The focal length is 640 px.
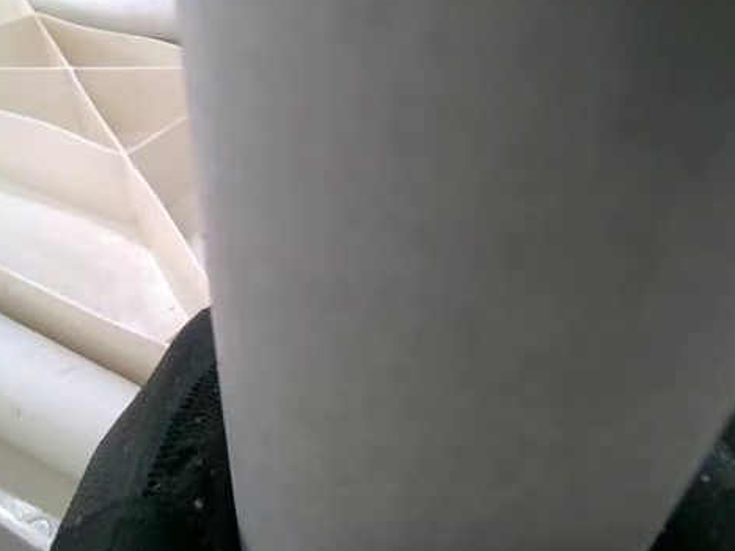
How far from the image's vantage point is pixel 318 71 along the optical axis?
0.041m

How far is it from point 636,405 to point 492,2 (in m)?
0.034

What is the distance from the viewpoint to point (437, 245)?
1.76 inches

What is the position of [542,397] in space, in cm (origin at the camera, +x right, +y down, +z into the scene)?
(1.4, 0.9, 5.1)

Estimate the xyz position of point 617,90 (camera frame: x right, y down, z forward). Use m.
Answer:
(0.015, -0.011, 0.038)

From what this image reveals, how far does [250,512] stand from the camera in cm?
5.8

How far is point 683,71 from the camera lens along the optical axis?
3.7 centimetres

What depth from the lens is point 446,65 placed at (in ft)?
0.127

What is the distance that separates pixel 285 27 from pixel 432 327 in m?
0.024

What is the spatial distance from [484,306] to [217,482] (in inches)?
1.25

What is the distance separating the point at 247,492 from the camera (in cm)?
5.6

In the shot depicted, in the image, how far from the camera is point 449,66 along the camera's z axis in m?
0.039

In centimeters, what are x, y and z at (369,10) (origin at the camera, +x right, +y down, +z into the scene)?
(0.0, -1.6, 3.8)

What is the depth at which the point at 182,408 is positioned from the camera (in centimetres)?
6.4

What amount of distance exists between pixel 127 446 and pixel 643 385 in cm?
4.6

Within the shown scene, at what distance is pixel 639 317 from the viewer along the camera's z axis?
47mm
